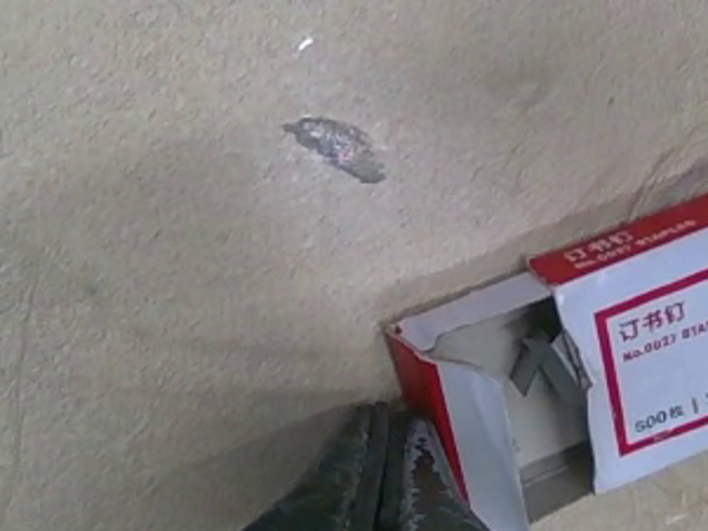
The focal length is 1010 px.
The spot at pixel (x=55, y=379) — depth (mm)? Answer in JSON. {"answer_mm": 135}
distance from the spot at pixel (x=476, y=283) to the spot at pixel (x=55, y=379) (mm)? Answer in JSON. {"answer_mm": 59}
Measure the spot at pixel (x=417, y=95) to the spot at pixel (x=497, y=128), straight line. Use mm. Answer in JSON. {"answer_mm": 13}
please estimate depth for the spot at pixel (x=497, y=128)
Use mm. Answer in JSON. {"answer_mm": 137}
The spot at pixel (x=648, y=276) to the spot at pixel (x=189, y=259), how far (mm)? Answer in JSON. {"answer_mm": 63}
